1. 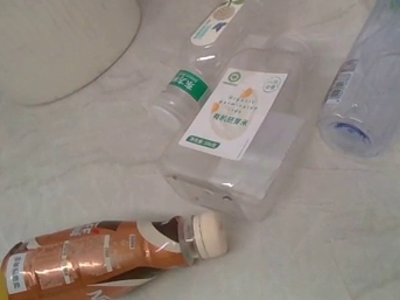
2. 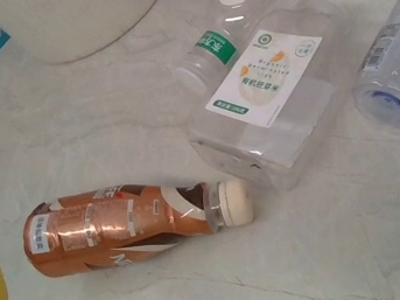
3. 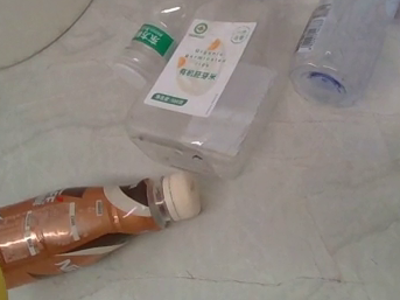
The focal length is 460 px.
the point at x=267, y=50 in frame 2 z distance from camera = 0.354m
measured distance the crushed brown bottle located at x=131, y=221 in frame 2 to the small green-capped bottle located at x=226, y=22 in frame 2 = 0.196m
